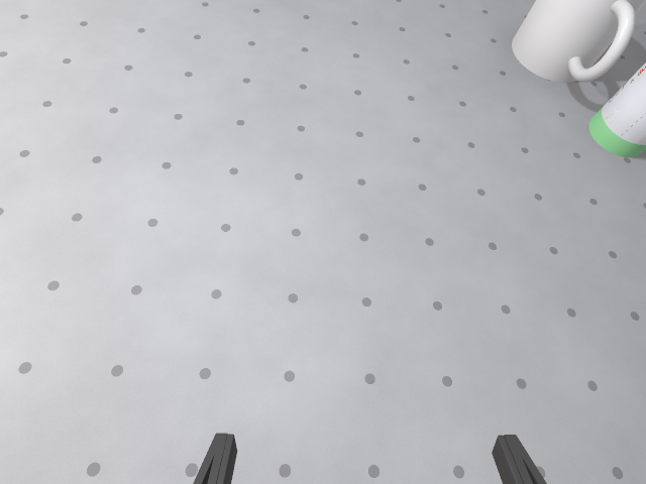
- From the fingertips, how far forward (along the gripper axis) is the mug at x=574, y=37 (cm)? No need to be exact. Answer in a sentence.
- The along-axis distance from the fingertips to the mug at x=574, y=37 works out to 30 cm.
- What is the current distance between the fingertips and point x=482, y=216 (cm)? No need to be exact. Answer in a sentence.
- The separation between the fingertips and point x=482, y=216 measures 21 cm.
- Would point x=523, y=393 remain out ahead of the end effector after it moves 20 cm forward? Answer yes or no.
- No.
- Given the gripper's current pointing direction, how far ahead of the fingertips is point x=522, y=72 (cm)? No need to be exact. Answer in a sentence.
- Counting only the direction the gripper points, point x=522, y=72 is ahead of the jaw tips by 33 cm.
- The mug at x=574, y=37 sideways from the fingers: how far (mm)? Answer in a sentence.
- The TCP must translate sideways to align with the mug at x=574, y=37, by 190 mm right.
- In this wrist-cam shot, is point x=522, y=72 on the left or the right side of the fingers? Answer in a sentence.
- For alignment with point x=522, y=72, the direction of travel is right.
